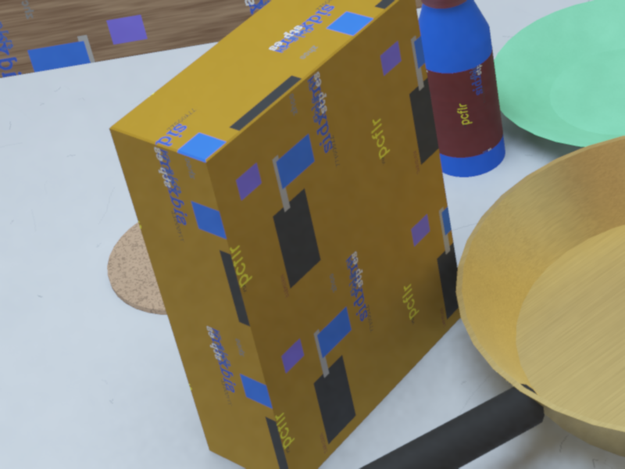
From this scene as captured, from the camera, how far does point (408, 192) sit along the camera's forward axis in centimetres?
80.7

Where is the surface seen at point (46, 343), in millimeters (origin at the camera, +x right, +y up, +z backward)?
(-154, -63, -931)

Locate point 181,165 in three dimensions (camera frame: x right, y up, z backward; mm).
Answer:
(-56, 30, -691)

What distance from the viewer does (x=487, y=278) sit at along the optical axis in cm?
86.1

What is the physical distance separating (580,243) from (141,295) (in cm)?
25.5

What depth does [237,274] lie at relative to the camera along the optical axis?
717mm

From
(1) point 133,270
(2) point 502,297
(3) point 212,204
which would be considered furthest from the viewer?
(1) point 133,270

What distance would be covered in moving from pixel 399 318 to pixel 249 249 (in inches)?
5.59

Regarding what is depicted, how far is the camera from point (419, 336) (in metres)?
0.855

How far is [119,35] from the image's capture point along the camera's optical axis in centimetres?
148.2

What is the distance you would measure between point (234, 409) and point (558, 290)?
0.203 m

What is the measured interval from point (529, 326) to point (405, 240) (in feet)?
0.314

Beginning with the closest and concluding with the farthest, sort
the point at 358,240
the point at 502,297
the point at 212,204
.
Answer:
the point at 212,204 → the point at 358,240 → the point at 502,297

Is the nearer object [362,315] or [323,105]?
[323,105]

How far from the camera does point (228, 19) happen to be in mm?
1474

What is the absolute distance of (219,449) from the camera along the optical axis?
0.829m

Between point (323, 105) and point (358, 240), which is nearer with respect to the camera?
point (323, 105)

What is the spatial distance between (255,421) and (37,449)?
14.4cm

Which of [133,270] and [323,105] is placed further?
[133,270]

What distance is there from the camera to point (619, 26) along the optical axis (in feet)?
3.481

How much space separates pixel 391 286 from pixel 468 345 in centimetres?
7.3

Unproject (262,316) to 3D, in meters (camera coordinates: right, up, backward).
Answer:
(-0.023, -0.038, -0.740)

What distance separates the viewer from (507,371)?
797 mm
